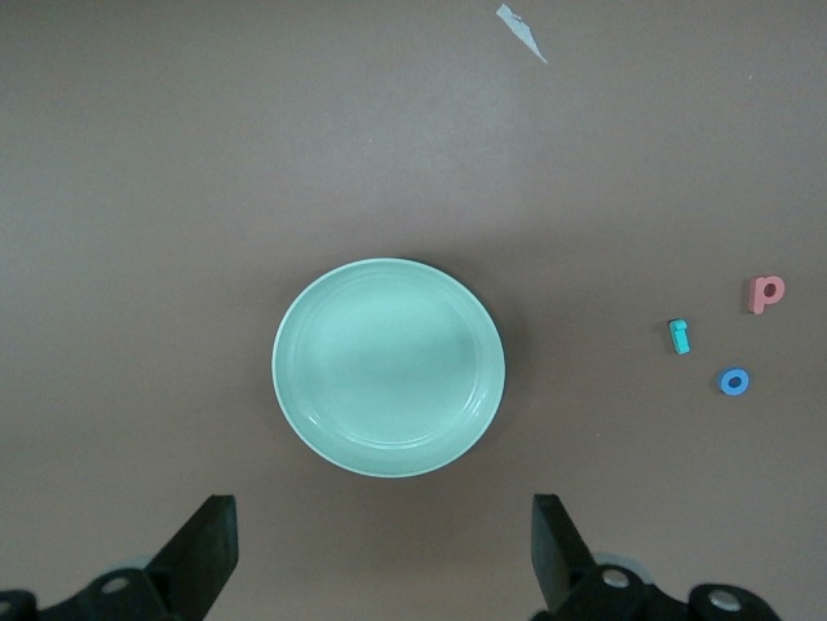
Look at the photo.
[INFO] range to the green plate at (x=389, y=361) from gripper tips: 28.3 cm
